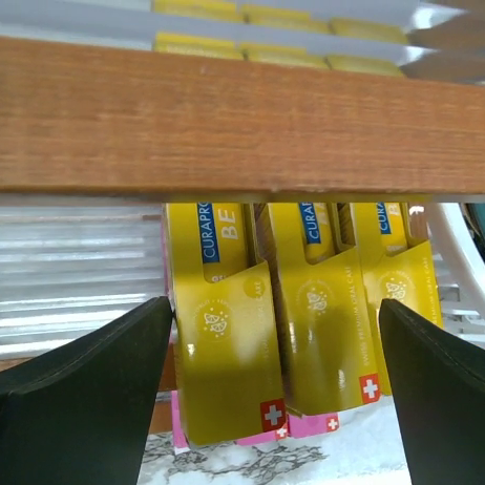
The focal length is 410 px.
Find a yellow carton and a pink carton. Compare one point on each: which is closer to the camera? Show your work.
Yellow carton: at (228, 359), depth: about 14.5 cm
Pink carton: at (328, 424), depth: about 29.0 cm
Compare the depths: 14.5 < 29.0
Closer to the camera: yellow carton
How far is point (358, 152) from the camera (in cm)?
6.3
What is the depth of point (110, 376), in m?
0.101
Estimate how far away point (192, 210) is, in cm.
15.5
